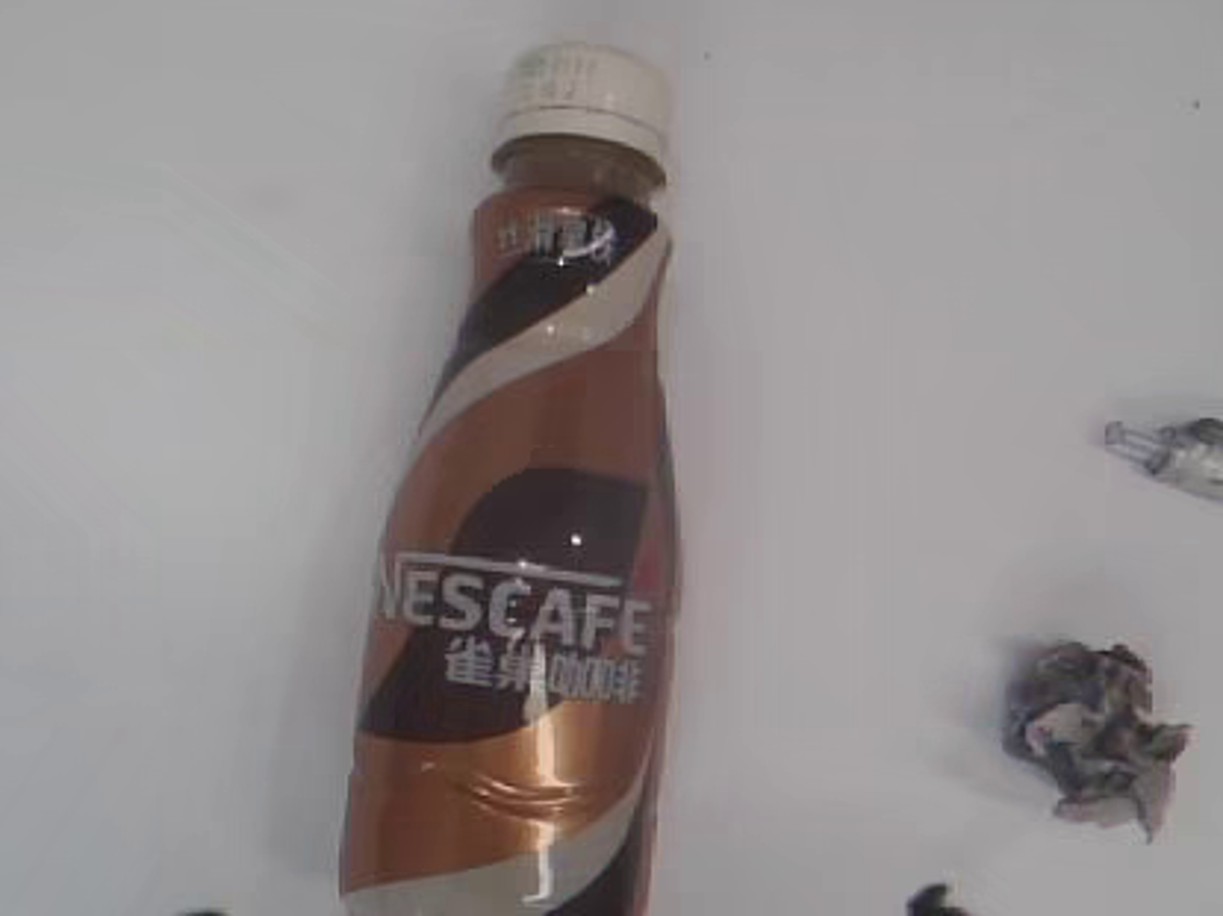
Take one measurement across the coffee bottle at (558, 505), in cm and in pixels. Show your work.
Real size ~ 4.9 cm
Endpoints: (403, 488), (672, 518)
Size in the image = sqrt((672 - 403)**2 + (518 - 488)**2) = 271 px
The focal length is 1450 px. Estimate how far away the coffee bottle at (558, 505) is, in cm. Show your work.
Depth = focal length * real size / size in the image = 1450 * 4.9 / 271 = 26.2 cm
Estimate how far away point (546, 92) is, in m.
0.26
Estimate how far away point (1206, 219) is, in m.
0.32
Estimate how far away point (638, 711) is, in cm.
25.3
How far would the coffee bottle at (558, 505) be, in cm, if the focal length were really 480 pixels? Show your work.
Depth = focal length * real size / size in the image = 480 * 4.9 / 271 = 8.7 cm
